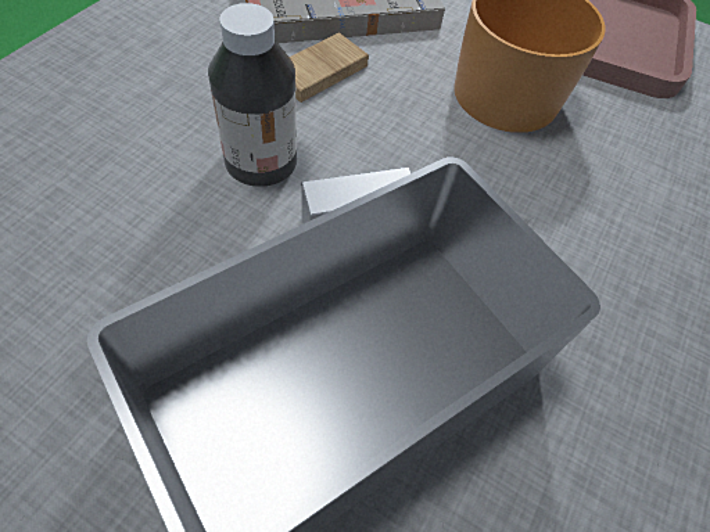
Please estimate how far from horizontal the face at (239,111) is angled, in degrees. about 90 deg
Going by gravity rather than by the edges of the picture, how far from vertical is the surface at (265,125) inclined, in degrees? about 0 deg
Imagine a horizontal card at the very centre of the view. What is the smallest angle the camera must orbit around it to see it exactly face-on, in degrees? about 33 deg
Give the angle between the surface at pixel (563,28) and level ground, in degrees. about 88 deg
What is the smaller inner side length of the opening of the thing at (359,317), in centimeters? about 11 cm
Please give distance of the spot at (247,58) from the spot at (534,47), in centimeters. about 28 cm
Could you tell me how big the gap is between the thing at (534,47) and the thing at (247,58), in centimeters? about 14 cm
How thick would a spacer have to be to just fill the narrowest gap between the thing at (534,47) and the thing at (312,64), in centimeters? about 8 cm
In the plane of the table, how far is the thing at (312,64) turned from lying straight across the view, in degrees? about 43 deg
